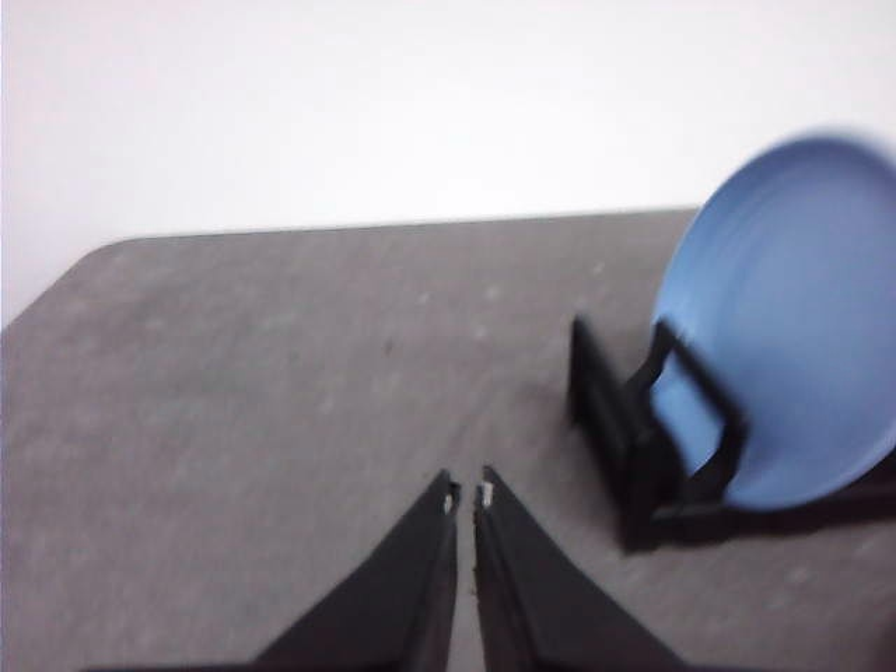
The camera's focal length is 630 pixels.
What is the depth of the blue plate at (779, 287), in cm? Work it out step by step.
Actual size ≈ 19.4 cm
Edges: (774, 149), (774, 508)
Size in pixels = 508 − 149 = 359 px
Distance from the camera = focal length × actual size / size in pixels = 630 × 19.4 / 359 = 34.0 cm
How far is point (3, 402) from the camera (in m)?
0.467
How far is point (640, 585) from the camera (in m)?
0.312
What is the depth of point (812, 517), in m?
0.333
